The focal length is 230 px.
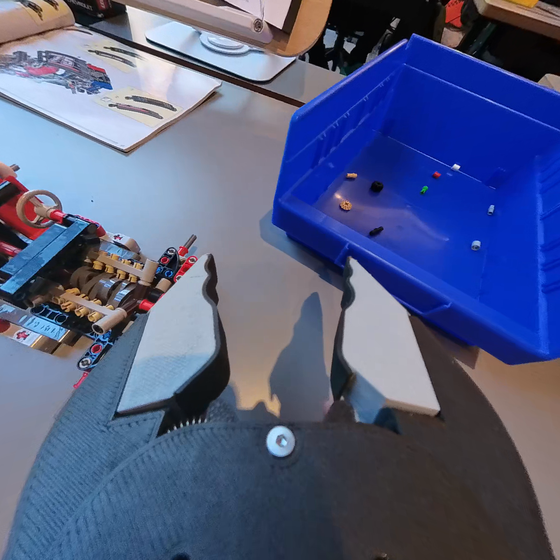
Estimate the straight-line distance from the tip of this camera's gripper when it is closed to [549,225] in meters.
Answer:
0.241

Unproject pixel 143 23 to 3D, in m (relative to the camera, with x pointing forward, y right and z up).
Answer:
(0.414, -0.241, 0.452)

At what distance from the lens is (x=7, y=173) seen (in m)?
0.144

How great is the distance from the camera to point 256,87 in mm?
365

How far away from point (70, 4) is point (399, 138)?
1.904 feet

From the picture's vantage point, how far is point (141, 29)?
15.76 inches

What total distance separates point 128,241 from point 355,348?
0.585 ft

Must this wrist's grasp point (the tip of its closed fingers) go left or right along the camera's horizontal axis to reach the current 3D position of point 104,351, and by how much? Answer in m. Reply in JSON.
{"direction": "left", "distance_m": 0.096}

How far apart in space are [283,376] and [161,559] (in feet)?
0.428

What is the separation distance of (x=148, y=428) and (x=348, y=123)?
26.5 cm

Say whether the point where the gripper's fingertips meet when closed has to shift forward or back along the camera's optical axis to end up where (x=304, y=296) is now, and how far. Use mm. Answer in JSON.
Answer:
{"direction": "forward", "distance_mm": 44}

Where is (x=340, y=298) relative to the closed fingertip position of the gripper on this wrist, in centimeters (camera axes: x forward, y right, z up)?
(4.9, 5.3, -3.0)

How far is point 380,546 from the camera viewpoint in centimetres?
3.8

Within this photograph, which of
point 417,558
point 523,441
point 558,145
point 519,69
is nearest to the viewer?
point 417,558

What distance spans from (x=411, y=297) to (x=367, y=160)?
0.723 feet

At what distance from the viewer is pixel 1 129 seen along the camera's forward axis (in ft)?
0.769

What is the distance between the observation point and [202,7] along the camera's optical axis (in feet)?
0.923

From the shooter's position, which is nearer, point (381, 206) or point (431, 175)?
point (381, 206)

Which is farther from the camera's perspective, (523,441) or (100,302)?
(523,441)

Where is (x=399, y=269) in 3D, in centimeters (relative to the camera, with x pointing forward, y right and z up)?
(16.1, 8.2, 0.7)

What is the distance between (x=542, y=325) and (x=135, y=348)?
0.234m

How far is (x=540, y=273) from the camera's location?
0.591 feet

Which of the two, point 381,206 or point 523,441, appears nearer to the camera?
point 523,441

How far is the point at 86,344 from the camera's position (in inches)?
6.02

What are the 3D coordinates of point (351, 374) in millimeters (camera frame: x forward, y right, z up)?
(68, 21, -27)

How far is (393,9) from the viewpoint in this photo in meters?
1.111

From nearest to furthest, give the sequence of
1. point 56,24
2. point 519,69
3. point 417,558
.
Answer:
point 417,558 → point 56,24 → point 519,69
